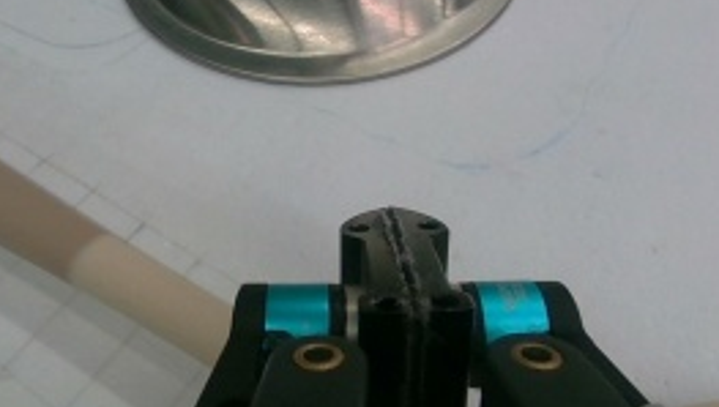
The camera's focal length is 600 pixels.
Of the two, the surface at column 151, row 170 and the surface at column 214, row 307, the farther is the surface at column 151, row 170.
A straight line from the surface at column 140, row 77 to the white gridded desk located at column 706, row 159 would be 16.8 cm long.
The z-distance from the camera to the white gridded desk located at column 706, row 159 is 17.1 cm.
